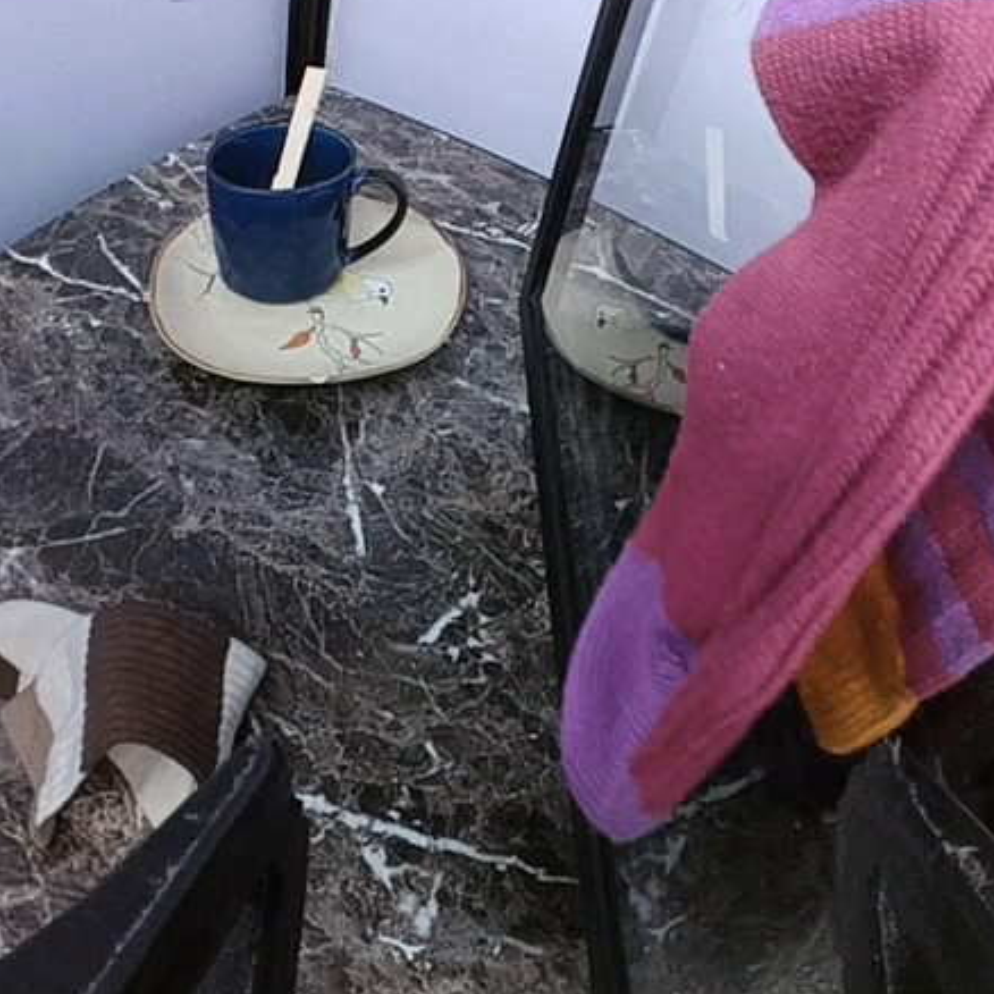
**Question:** The gripper needs to line up with the cream sock; what side-to-side move does that take in millimetres? Roughly is fine. Format: JSON Count right as positive.
**Answer:** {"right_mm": -163}

